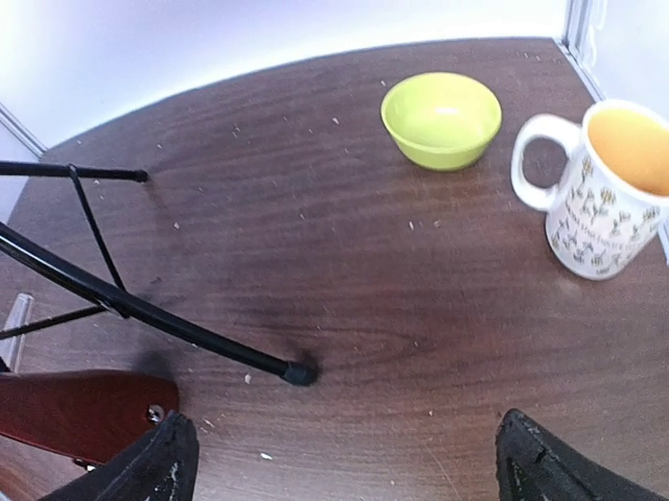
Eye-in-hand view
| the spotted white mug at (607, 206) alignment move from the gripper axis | 0.166 m right, 0.040 m up |
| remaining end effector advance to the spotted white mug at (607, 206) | 0.111 m |
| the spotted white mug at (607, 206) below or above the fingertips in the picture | above |
